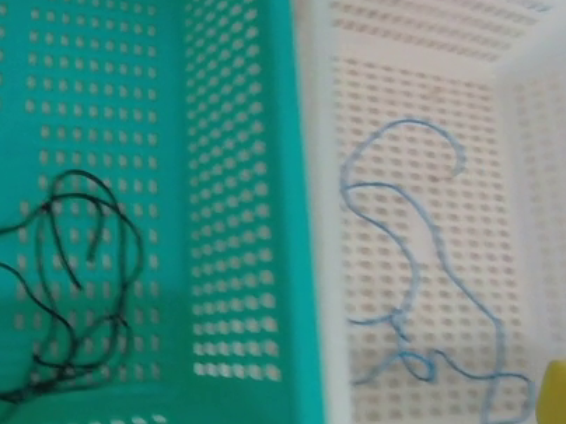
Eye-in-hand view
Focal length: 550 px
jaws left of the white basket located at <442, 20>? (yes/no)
yes
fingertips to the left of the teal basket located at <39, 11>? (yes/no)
no
